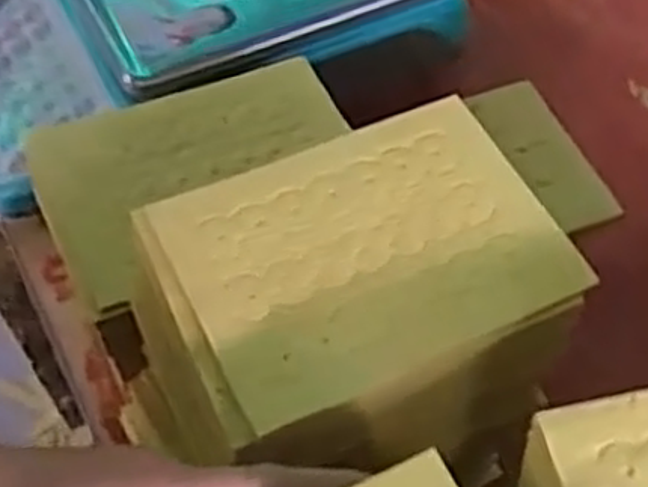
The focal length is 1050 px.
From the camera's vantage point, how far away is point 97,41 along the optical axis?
616 millimetres

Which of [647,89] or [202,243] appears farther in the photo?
[647,89]

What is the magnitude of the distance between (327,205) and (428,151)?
5.5cm

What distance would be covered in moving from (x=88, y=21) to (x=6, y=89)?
0.07 metres

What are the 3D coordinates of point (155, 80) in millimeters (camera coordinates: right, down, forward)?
(-94, -91, 587)

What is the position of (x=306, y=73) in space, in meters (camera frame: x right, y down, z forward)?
(-0.010, -0.096, 0.588)

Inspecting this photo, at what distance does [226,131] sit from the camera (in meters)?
0.57

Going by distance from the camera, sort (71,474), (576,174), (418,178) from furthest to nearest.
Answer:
(576,174)
(418,178)
(71,474)

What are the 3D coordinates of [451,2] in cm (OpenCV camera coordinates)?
(8.2, -15.5, 66.0)

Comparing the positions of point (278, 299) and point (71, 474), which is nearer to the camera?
point (71, 474)

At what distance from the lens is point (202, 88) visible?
1.914ft

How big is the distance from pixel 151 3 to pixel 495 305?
1.018 ft

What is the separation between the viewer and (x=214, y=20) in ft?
2.01

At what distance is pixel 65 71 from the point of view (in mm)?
627

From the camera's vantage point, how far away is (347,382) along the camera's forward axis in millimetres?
414

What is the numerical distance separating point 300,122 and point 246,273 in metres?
0.16

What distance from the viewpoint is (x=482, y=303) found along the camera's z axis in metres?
0.43

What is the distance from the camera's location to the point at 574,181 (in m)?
0.68

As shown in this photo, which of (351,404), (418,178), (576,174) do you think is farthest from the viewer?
(576,174)

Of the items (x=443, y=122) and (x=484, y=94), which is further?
(x=484, y=94)

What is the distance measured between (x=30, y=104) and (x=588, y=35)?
40.2 cm

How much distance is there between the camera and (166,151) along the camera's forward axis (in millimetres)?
561

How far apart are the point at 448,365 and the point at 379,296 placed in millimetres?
40
